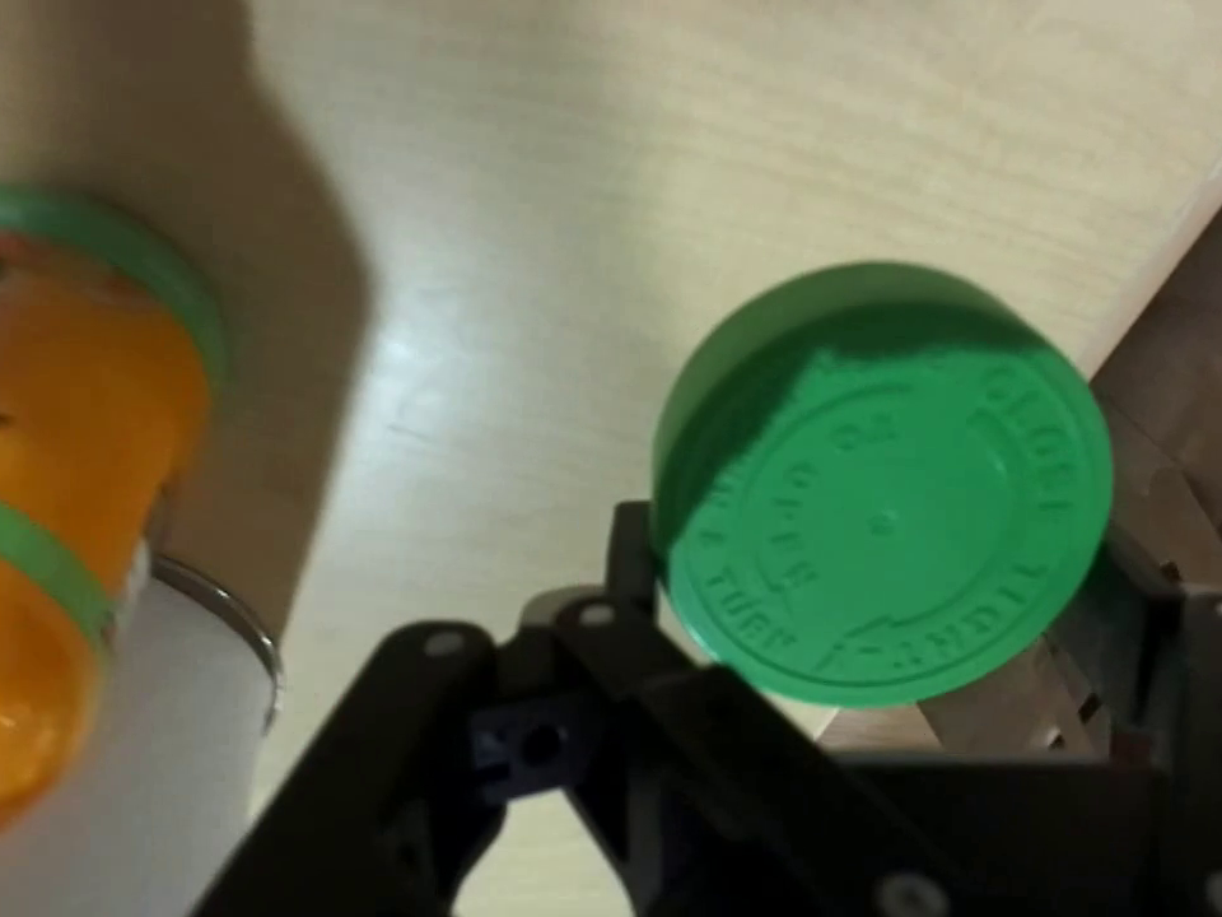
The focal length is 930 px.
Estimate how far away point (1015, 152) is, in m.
0.309
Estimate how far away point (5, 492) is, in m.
0.167
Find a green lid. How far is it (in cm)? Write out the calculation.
Position in the image: (885, 510)
Edges: (653, 484), (1111, 484)
Apparent span = 1111 - 653 = 458 px
Actual span ≈ 6.8 cm
Depth = focal length × actual span / apparent span = 930 × 6.8 / 458 = 13.8 cm
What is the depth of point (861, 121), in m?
0.292
